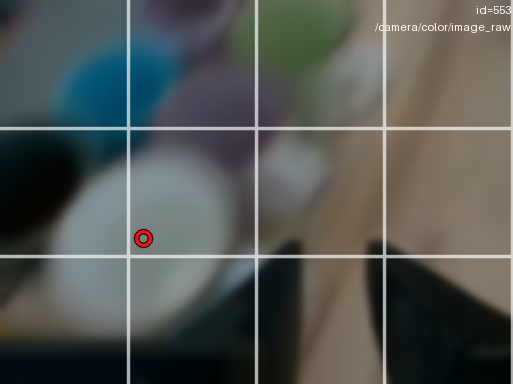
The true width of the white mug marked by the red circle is 10 cm.
